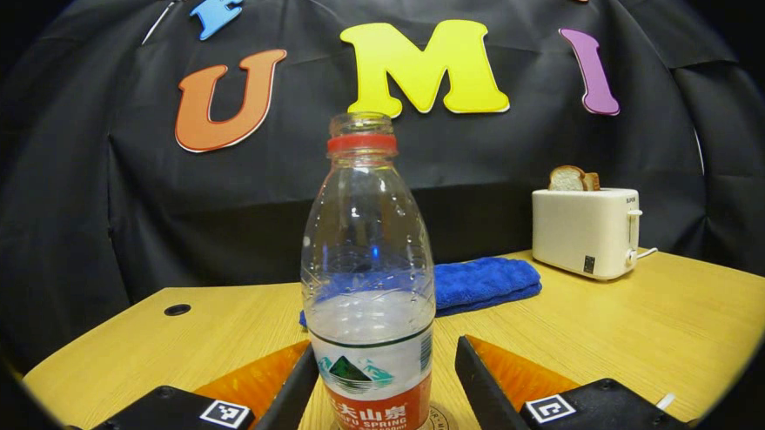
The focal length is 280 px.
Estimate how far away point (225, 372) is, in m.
0.20
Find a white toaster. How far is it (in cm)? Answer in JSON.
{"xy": [586, 221], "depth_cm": 34.1}
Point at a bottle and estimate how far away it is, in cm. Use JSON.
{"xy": [369, 304], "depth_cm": 10.0}
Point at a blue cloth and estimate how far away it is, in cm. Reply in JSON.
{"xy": [485, 282], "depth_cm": 33.4}
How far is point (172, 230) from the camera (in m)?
0.47
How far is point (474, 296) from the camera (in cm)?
31.7
